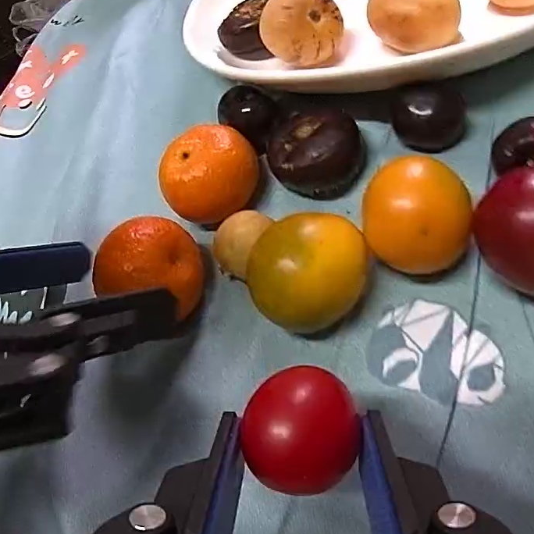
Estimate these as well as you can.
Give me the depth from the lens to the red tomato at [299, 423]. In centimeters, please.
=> ~10.8 cm.
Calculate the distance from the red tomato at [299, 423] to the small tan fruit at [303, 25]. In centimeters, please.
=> ~18.1 cm.
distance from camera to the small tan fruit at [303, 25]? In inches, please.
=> ~7.7 in.
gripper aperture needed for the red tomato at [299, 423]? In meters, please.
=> ~0.029 m.
